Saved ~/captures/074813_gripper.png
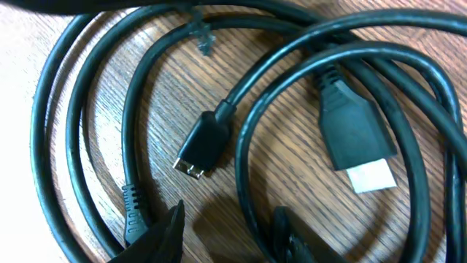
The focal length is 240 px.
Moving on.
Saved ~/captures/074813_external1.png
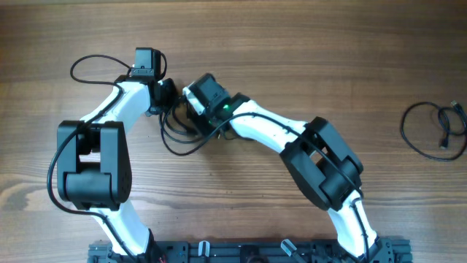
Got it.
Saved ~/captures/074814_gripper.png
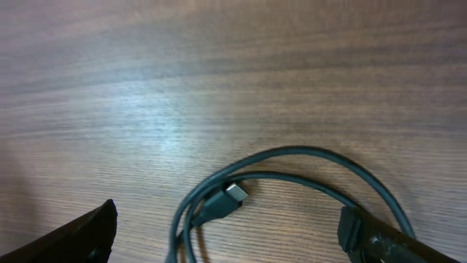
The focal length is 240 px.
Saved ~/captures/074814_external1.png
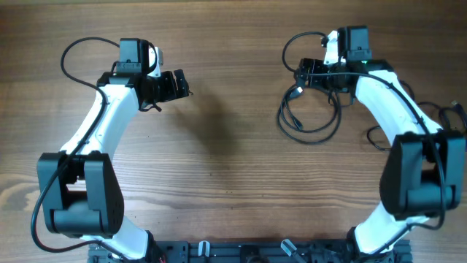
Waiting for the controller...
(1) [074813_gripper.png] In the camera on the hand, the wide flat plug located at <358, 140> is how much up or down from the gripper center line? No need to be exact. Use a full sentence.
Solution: The TCP, moving up or down in the tool frame to center on the wide flat plug located at <358, 140>, needs to go 0.03 m up.
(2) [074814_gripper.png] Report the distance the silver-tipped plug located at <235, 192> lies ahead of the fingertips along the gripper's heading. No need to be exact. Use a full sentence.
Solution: Moving straight along its axis, the tool tip reaches the level of the silver-tipped plug located at <235, 192> after 0.06 m.
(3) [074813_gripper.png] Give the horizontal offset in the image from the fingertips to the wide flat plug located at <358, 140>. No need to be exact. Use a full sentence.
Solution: The horizontal offset in the image from the tool tip to the wide flat plug located at <358, 140> is 0.05 m to the right.
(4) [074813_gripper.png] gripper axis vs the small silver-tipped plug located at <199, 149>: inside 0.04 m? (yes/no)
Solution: Yes.
